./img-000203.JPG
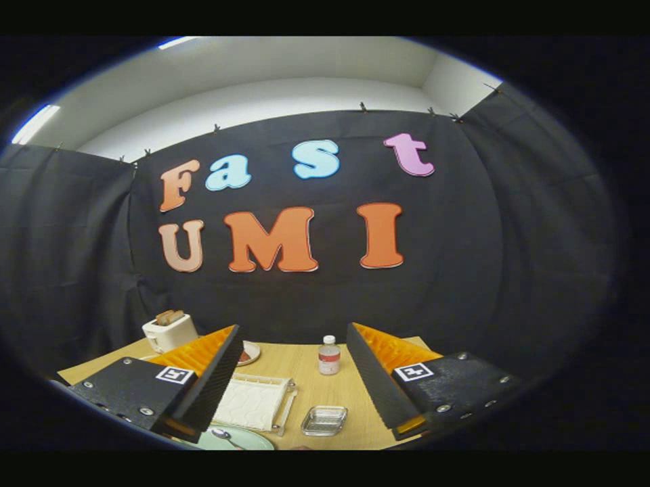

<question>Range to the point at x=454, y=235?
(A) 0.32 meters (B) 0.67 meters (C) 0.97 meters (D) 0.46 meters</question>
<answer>(B)</answer>
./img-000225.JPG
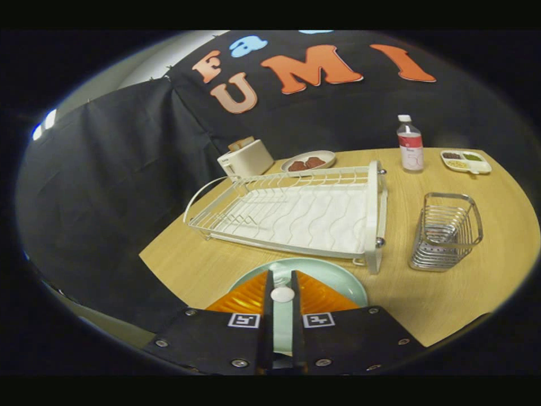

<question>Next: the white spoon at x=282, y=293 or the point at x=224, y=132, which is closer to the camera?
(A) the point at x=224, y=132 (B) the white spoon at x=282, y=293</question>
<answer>(B)</answer>
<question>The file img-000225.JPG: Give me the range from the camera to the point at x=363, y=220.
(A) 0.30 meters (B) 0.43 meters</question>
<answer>(A)</answer>
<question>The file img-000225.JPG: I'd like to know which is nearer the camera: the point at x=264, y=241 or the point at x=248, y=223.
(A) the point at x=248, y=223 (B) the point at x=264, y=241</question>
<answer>(B)</answer>
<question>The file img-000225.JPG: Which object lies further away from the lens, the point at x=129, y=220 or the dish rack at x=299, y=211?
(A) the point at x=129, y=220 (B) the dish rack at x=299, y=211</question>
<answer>(A)</answer>
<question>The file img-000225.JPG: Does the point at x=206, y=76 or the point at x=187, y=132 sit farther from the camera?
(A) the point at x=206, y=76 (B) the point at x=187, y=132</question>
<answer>(B)</answer>
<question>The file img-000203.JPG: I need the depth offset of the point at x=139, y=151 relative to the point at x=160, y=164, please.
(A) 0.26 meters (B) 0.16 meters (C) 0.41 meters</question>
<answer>(B)</answer>
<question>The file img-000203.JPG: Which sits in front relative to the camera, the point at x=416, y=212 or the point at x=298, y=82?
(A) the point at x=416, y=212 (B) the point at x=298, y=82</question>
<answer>(A)</answer>
